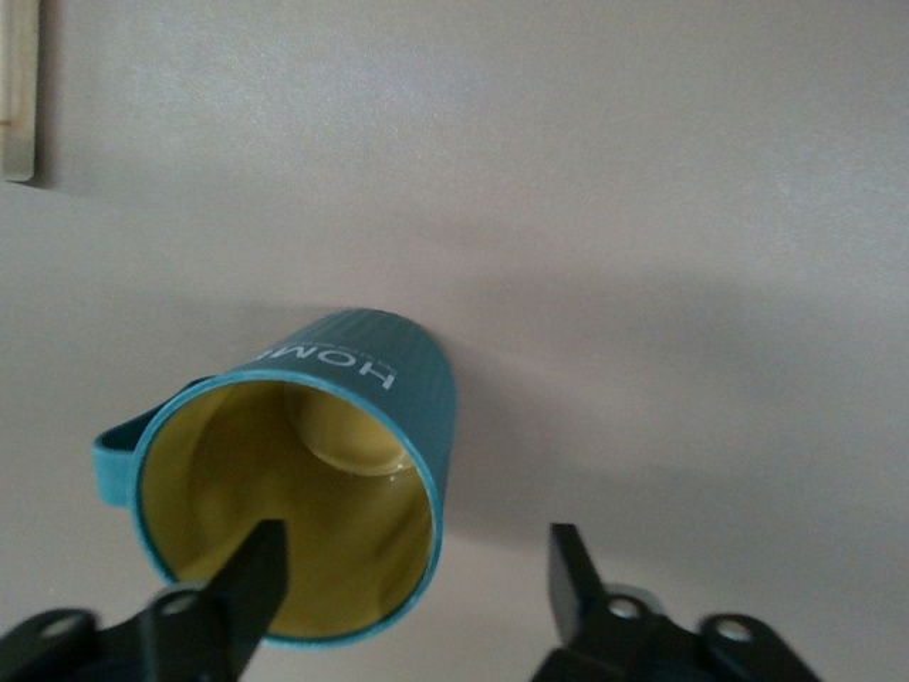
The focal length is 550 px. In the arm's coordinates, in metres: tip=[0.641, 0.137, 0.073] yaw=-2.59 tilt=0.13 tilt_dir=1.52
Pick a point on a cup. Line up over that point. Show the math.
Cup: pixel (327, 434)
Going straight down, the gripper lands at: (421, 543)
Gap right in the image ~ -0.051 m
Gap up in the image ~ 0.005 m
Image right, in the arm's axes = (cos(yaw), sin(yaw)) = (cos(-2.59), sin(-2.59)) = (-0.852, -0.524)
Image up, in the arm's axes = (-sin(yaw), cos(yaw)) = (0.524, -0.852)
Move = gap right * image right + gap up * image up = -0.051 * (-0.852, -0.524) + 0.005 * (0.524, -0.852) = (0.046, 0.022) m
Target = tip + move = (0.641, 0.137) + (0.046, 0.022) = (0.687, 0.159) m
Length of the move = sqrt(0.046**2 + 0.022**2) = 0.051 m
Lined up before the move (within 0.02 m)? 0.051 >= 0.02, so no
